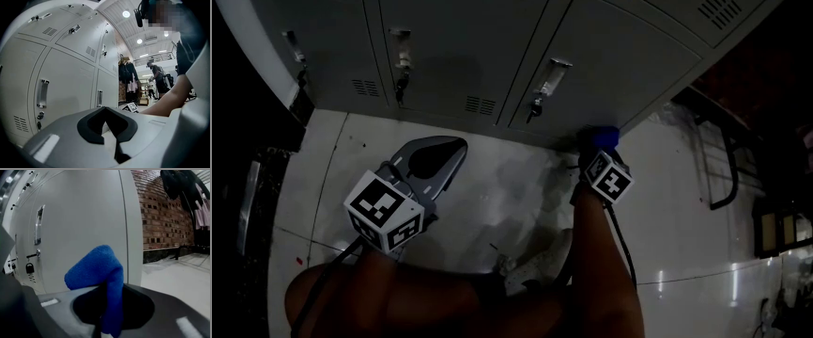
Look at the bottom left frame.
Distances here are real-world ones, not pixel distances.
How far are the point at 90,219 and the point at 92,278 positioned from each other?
0.103 m

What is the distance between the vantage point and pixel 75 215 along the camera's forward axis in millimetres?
107

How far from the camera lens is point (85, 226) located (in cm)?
11.0

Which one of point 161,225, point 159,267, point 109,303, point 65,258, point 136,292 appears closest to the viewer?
point 136,292

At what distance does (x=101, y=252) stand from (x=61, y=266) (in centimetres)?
10.5

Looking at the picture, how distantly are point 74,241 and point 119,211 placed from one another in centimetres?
10.4

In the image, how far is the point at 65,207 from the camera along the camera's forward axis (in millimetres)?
106

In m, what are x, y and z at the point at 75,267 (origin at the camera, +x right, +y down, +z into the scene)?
(-0.049, 0.023, 0.097)

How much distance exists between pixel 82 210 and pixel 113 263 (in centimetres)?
11.8

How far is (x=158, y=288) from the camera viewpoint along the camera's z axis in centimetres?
20.5

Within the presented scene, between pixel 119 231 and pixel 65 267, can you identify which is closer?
pixel 119 231

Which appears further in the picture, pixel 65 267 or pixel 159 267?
pixel 159 267

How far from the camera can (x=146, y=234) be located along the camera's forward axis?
48.1 centimetres

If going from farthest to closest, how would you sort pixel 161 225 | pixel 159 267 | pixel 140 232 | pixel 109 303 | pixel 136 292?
pixel 161 225, pixel 159 267, pixel 140 232, pixel 109 303, pixel 136 292

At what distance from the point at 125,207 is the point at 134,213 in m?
0.022

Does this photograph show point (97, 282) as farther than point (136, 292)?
Yes

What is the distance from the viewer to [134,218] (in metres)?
0.099

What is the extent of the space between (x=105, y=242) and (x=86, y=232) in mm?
41

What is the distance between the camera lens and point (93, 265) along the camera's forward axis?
92 mm

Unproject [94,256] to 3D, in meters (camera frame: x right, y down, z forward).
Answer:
(-0.017, 0.004, 0.097)

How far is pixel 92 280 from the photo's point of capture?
8.9cm

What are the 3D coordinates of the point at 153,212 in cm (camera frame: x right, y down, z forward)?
(48.0, -43.7, 42.9)

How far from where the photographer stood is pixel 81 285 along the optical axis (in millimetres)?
84
